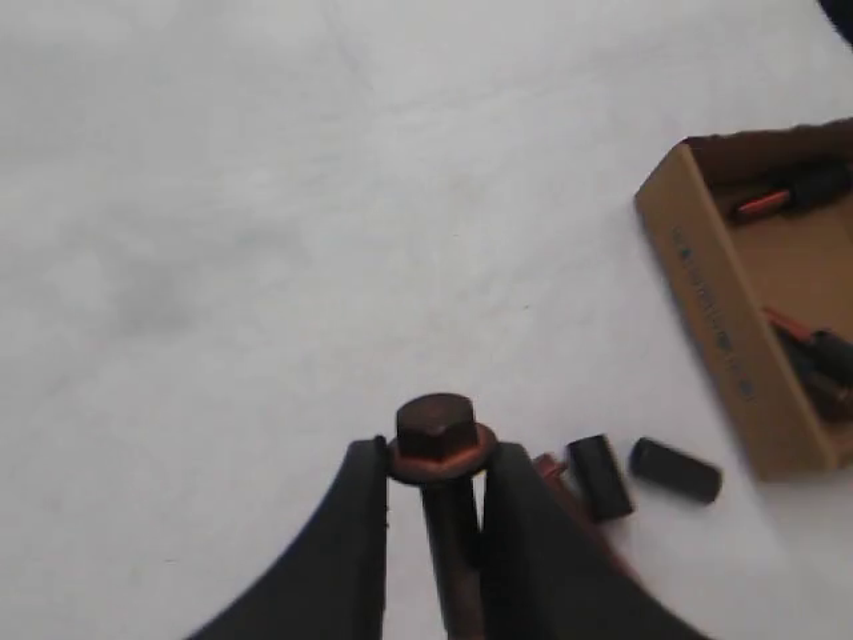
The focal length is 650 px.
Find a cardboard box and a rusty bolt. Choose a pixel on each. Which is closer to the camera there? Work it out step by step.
Cardboard box: pixel (789, 263), depth ≈ 32.8 cm
Rusty bolt: pixel (436, 427), depth ≈ 10.9 cm
Compare the depths: 10.9 < 32.8
Closer: rusty bolt
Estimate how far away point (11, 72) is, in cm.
34.2
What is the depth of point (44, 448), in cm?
28.0
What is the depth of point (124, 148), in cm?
33.1
